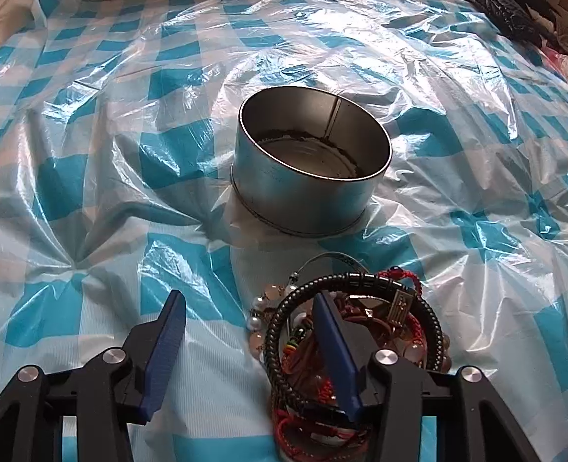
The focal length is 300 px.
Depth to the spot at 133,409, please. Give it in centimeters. 5.9 centimeters, roughly.
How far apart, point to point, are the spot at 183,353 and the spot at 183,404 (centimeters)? Roughly 2.2 centimeters in a straight line.
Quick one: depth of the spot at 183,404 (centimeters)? I'd estimate 9.5 centimeters.
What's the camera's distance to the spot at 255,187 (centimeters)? Close to 17.4 centimeters.
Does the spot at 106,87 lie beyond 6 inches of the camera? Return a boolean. True
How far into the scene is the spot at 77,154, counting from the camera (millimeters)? Roughly 201 millimeters from the viewpoint.
